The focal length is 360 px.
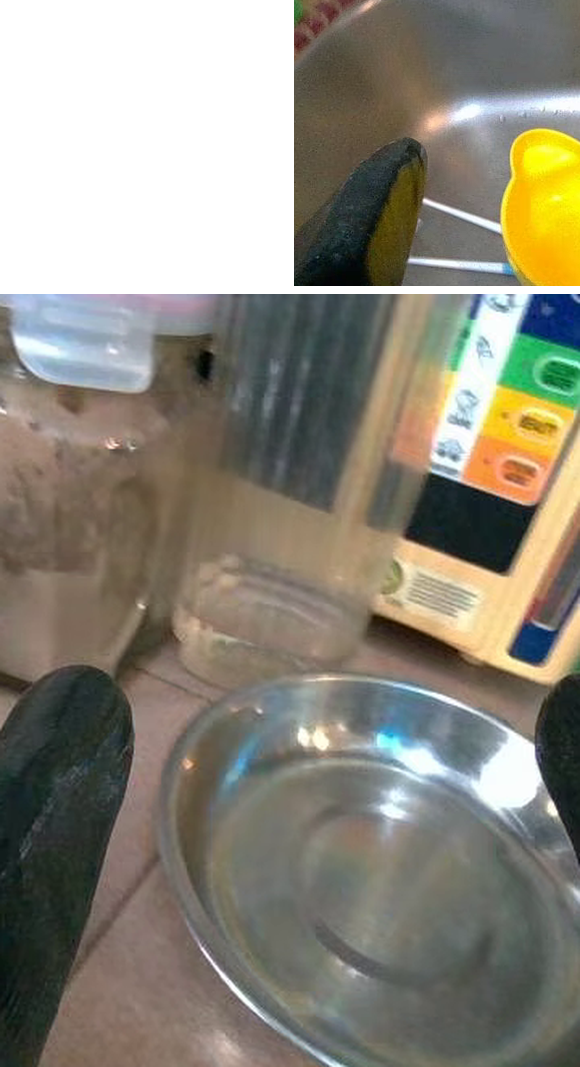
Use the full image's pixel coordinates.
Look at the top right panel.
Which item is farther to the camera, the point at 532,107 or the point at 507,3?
the point at 532,107

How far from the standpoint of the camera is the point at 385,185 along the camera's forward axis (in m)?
0.074

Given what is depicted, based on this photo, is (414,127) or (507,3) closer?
(507,3)

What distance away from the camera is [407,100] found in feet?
1.055

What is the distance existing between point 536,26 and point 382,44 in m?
0.124

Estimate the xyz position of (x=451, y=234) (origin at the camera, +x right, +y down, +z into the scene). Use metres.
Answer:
(0.011, 0.071, 0.277)

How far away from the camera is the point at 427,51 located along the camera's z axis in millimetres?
306

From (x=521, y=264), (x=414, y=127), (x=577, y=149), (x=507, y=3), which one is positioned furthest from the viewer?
(x=414, y=127)

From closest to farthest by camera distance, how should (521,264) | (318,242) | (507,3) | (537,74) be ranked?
(318,242) → (521,264) → (507,3) → (537,74)

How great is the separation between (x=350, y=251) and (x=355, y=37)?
0.837 feet

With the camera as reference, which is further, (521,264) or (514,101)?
(514,101)

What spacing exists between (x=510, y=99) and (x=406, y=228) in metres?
0.251

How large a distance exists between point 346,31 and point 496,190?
17.2 cm

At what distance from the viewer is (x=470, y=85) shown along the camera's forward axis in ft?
1.055

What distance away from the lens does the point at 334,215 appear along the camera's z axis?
0.221 feet

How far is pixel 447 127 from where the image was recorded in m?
0.333

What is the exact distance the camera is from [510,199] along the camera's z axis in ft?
0.708

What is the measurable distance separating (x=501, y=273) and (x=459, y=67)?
0.173 meters

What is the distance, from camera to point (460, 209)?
0.945ft

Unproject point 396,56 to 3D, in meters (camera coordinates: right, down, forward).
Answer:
(-0.033, -0.072, 0.303)

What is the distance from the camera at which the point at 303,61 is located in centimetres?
26.2

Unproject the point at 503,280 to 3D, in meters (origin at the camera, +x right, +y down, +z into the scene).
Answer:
(0.045, 0.093, 0.238)

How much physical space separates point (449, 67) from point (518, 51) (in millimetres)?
63
